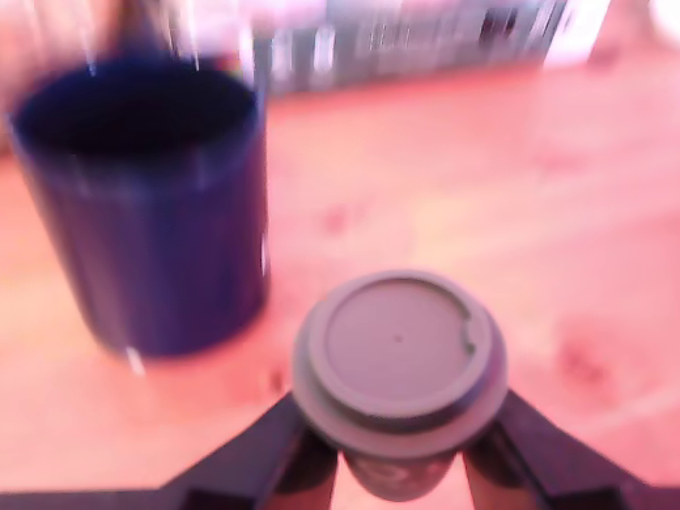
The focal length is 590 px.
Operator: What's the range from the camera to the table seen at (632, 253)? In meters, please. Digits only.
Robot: 0.303
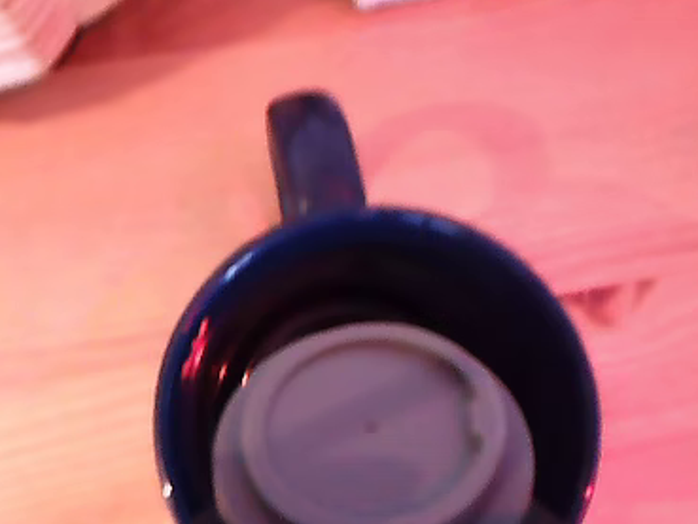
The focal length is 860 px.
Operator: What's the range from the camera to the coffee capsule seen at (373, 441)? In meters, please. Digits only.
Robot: 0.090
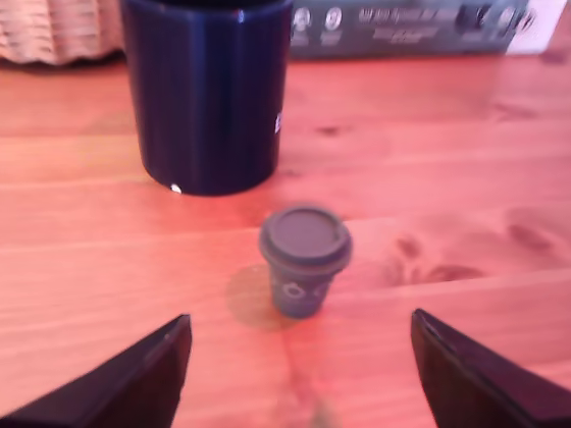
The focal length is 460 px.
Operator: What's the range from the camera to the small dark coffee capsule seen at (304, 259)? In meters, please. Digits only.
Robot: 0.165
